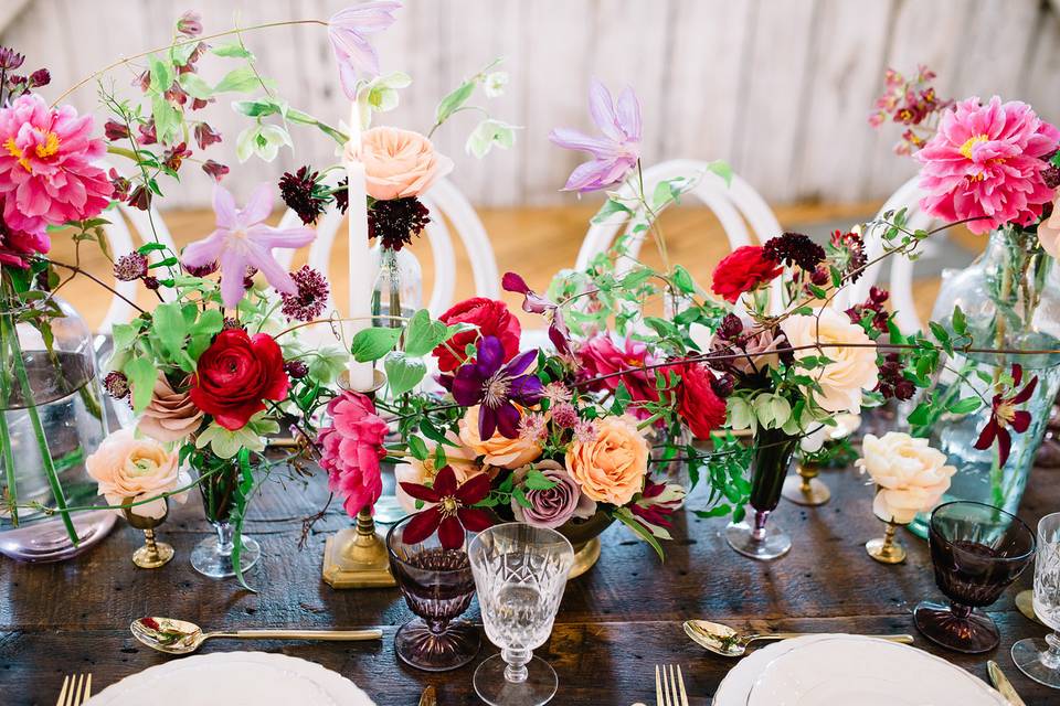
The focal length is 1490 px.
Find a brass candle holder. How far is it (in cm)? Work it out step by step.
Position in the image: (360, 538)
Edge pixels: (356, 587), (375, 371)
Apparent span = sqrt((375 - 356)**2 + (587 - 371)**2) = 217 px
Real span ~ 18.1 cm
Depth = focal length * real span / apparent span = 1490 * 18.1 / 217 = 124.3 cm
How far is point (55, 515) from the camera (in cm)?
125.1
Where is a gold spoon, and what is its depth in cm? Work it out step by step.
Position in the image: (193, 633)
Edge pixels: (129, 629), (381, 635)
Apparent span = sqrt((381 - 129)**2 + (635 - 629)**2) = 252 px
Real span ~ 19.5 cm
Depth = focal length * real span / apparent span = 1490 * 19.5 / 252 = 115.3 cm
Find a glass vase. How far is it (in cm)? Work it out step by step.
Position in the image: (384, 307)
Edge pixels: (389, 523), (400, 249)
Apparent span = sqrt((400 - 389)**2 + (523 - 249)**2) = 274 px
Real span ~ 24.5 cm
Depth = focal length * real span / apparent span = 1490 * 24.5 / 274 = 133.2 cm
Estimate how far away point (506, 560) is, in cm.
112.3
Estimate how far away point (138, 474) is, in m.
1.18
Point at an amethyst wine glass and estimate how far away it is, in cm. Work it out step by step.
Position in the image: (433, 601)
Edge pixels: (413, 515), (447, 669)
Apparent span = sqrt((447 - 413)**2 + (669 - 515)**2) = 158 px
Real span ~ 12.0 cm
Depth = focal length * real span / apparent span = 1490 * 12.0 / 158 = 113.2 cm
